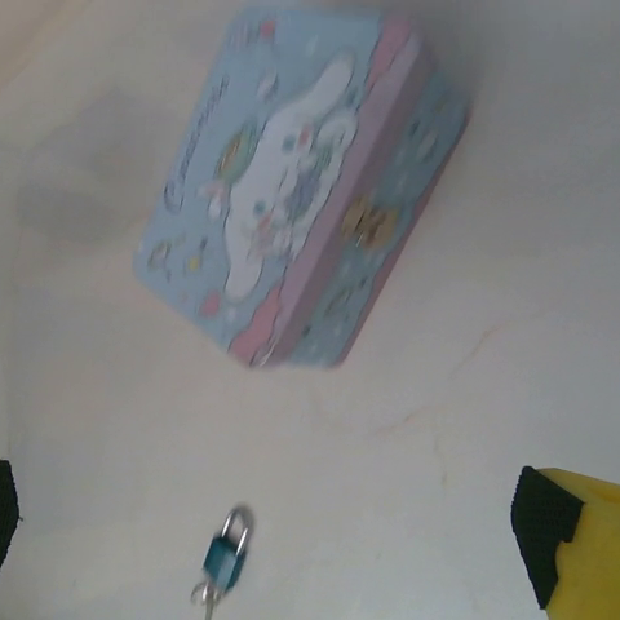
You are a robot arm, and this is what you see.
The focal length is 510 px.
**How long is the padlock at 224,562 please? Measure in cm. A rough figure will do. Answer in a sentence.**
A ruler laid along the padlock at 224,562 would read about 6cm.

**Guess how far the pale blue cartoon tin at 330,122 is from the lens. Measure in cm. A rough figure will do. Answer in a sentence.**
From where the picture was taken, the pale blue cartoon tin at 330,122 is about 24cm away.

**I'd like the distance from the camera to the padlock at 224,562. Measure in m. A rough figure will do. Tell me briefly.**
The padlock at 224,562 is at a depth of 0.32m.

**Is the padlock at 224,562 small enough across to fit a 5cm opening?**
yes

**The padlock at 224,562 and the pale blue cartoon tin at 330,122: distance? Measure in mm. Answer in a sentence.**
The straight-line distance between the padlock at 224,562 and the pale blue cartoon tin at 330,122 is 270mm.

